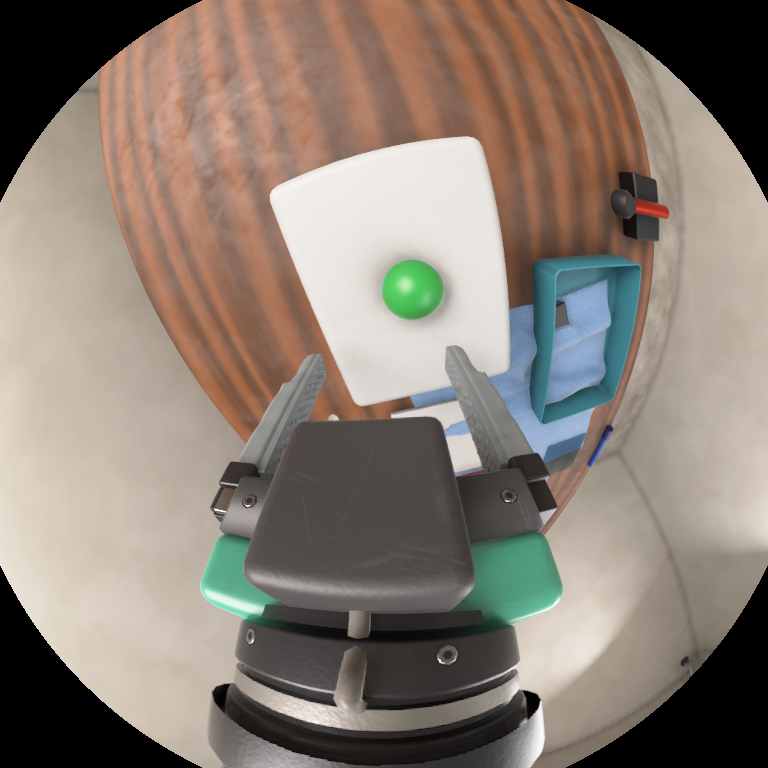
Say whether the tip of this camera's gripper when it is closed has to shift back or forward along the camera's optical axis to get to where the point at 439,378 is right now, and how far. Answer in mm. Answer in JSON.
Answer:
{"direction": "forward", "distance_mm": 46}

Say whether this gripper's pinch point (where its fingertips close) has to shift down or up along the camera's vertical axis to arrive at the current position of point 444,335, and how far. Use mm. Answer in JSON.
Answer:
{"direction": "up", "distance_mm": 22}

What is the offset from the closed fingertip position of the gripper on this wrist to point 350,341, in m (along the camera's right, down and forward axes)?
(-0.026, -0.017, 0.024)

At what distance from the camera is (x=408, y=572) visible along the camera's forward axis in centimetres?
2.5

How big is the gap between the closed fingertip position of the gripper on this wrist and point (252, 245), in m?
0.197

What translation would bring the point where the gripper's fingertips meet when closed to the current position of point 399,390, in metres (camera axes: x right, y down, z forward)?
(0.013, 0.021, 0.053)

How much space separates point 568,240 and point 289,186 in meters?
0.291

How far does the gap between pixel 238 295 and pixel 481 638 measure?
1.061 feet

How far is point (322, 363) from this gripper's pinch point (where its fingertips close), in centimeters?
4.1

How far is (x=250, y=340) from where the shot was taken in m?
0.285

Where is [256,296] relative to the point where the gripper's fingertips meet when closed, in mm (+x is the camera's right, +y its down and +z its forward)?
(-144, -83, 85)

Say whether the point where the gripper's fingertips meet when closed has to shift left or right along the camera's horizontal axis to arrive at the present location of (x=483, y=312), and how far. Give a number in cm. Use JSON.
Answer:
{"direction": "right", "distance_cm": 7.5}

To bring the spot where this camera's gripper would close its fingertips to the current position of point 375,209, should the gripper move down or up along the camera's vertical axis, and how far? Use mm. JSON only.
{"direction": "up", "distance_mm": 94}

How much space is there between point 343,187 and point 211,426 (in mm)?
1429

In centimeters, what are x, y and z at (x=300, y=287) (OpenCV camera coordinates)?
(-8.9, -10.3, 25.0)

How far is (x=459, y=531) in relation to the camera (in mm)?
29

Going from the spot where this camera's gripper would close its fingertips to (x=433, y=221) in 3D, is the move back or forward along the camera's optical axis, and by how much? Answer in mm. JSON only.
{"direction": "back", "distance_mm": 28}

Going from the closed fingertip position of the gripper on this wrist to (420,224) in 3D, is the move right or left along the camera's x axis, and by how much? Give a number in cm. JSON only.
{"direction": "right", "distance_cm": 2.3}

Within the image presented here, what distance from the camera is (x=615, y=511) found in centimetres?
144.5

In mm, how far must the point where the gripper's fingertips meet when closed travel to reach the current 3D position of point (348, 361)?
45
